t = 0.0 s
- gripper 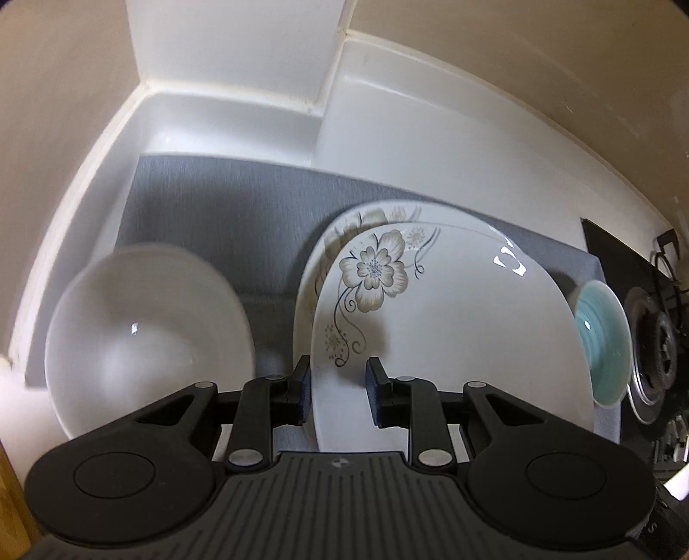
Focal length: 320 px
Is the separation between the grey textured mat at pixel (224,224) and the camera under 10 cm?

No.

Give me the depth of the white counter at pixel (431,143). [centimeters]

29.9

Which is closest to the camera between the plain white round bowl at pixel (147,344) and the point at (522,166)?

plain white round bowl at pixel (147,344)

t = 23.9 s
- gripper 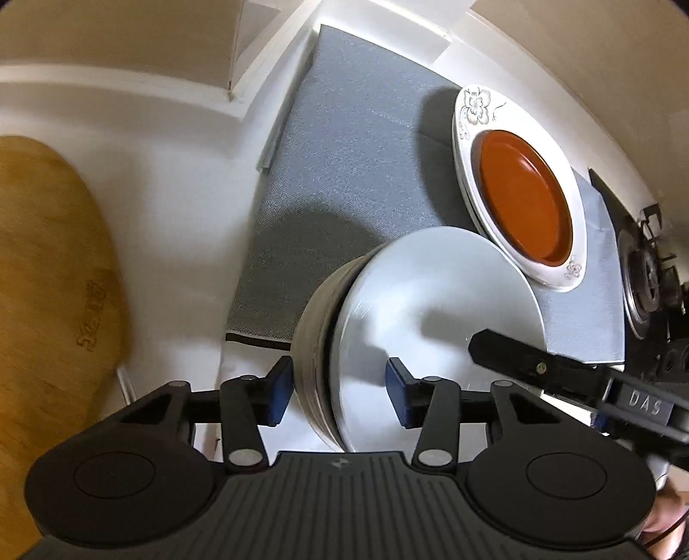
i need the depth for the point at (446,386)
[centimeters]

9.6

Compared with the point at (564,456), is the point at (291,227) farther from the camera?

Yes.

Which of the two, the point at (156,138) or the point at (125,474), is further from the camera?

point at (156,138)

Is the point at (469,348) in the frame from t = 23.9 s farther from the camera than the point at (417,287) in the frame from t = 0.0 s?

No.

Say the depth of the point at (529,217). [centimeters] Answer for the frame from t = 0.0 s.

30.2

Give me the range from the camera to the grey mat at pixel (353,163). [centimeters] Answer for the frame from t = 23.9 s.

23.1

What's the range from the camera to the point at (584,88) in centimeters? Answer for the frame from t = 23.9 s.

35.0

